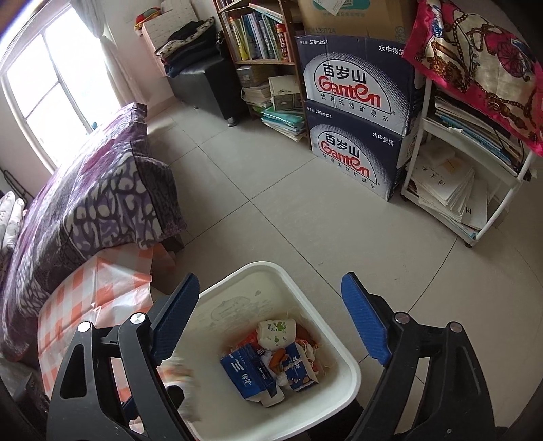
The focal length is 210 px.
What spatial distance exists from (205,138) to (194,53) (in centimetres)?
81.2

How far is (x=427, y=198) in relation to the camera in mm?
480

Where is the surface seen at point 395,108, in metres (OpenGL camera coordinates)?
(0.291, 0.267, -0.377)

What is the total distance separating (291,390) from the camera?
1.105 ft

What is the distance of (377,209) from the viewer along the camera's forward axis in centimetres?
58.5

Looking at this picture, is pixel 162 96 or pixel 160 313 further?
pixel 162 96

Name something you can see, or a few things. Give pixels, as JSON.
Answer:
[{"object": "bin", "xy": [323, 342]}]

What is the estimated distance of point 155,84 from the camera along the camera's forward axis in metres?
1.647

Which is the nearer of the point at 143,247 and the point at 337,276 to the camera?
the point at 143,247

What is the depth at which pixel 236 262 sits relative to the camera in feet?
1.943

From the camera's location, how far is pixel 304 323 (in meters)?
0.412

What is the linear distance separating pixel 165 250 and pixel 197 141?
773 millimetres

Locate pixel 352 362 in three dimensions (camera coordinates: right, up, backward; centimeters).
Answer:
(8.7, -15.2, -17.6)

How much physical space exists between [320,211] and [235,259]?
29.2 centimetres

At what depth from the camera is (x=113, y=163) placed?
0.431 meters

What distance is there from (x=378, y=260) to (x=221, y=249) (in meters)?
0.458

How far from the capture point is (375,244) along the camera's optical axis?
0.526 m

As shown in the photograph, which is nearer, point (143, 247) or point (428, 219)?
point (143, 247)
